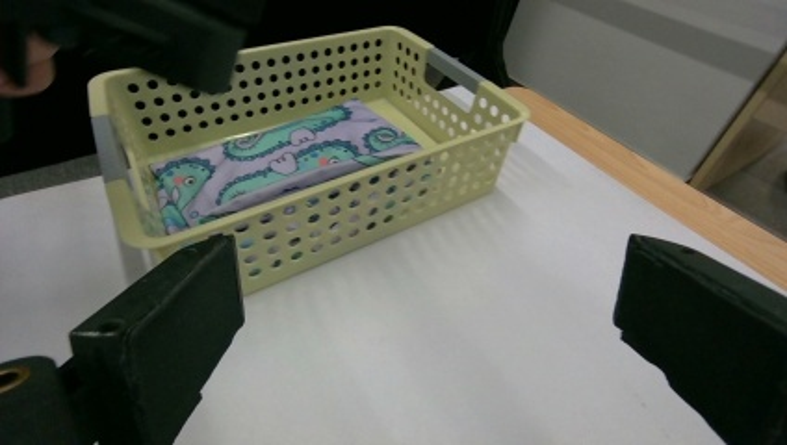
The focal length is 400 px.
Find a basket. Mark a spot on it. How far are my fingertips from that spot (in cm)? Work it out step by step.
Where the fingertips would meet: pixel (424, 245), depth ≈ 11.2 cm
Basket: pixel (372, 203), depth ≈ 28.4 cm
Forward = object depth − fingertip depth = 28.4 − 11.2 = 17.2 cm
Right of the fingertips ≈ -2.3 cm
Down from the fingertips ≈ -2.0 cm
Distance = √(forward² + right² + down²) = √(17.2² + (-2.3)² + (-2.0)²) = 17.5 cm
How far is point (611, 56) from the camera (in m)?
1.335
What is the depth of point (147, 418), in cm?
6.1
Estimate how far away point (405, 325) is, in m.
0.270
